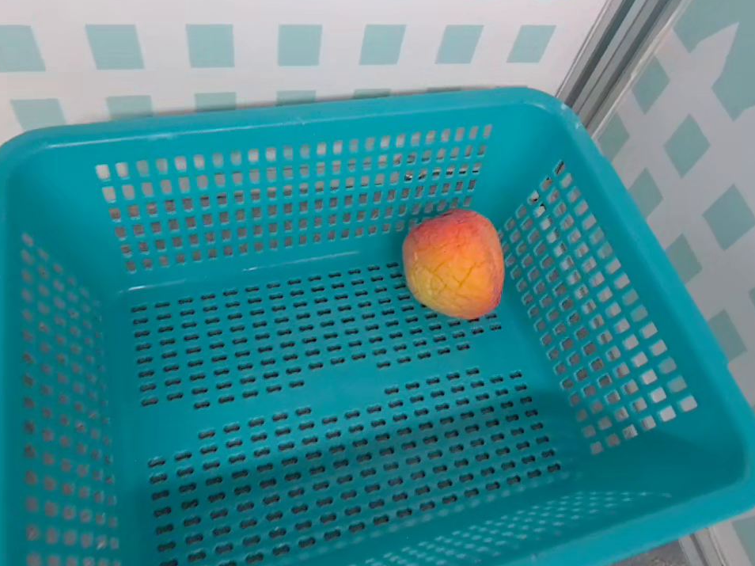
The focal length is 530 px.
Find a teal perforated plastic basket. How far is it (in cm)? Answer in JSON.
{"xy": [327, 465], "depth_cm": 33.2}
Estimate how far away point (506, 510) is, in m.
0.329
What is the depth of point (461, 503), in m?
0.333
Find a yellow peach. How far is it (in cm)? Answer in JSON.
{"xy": [453, 256], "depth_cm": 34.2}
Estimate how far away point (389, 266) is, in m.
0.411
